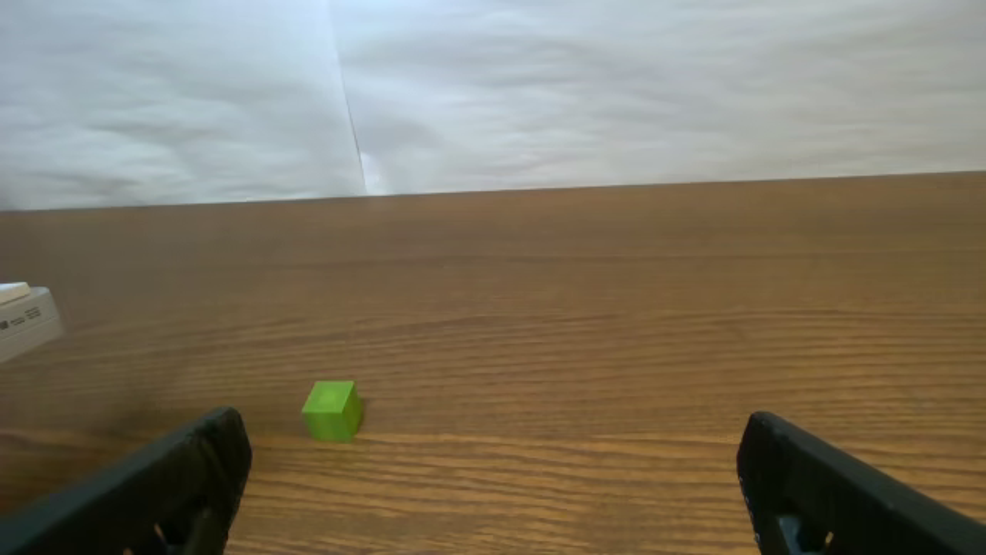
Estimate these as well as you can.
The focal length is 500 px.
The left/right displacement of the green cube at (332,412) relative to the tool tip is 0.11 meters to the left.
